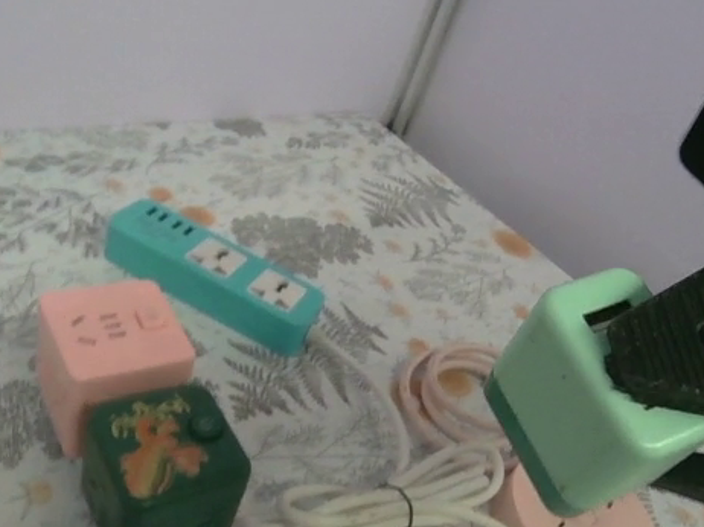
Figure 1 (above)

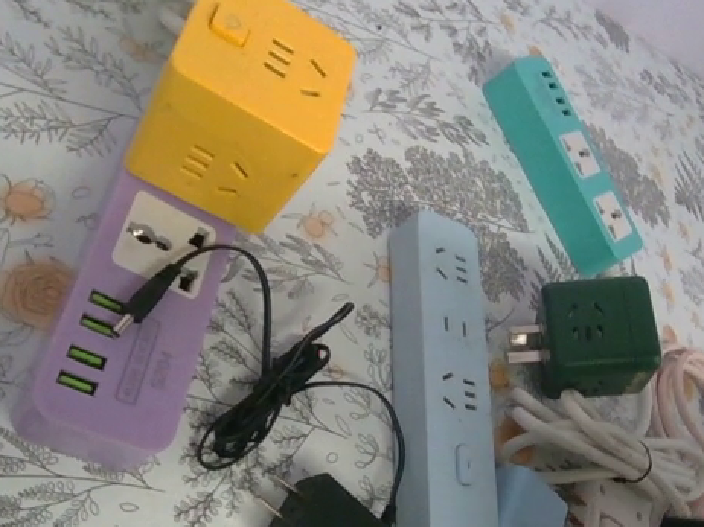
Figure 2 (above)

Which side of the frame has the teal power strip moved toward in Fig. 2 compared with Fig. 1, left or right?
right
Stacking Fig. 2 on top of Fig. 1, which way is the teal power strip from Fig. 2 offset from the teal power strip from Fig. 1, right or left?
right
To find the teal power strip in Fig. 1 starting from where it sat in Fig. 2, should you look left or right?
left
